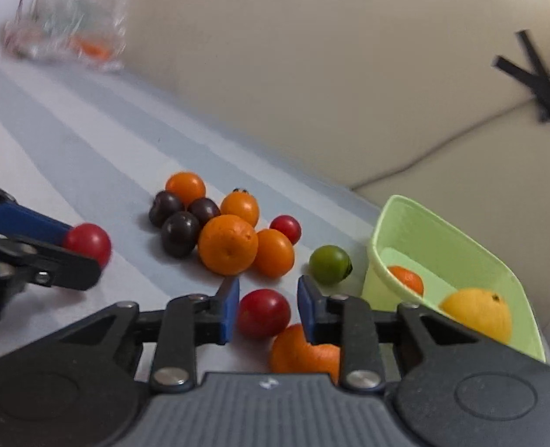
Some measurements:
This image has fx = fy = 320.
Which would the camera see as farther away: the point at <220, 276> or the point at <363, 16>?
the point at <363, 16>
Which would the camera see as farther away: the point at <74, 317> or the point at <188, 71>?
the point at <188, 71>
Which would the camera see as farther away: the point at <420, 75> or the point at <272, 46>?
the point at <272, 46>
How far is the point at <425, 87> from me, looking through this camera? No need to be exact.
around 36 cm
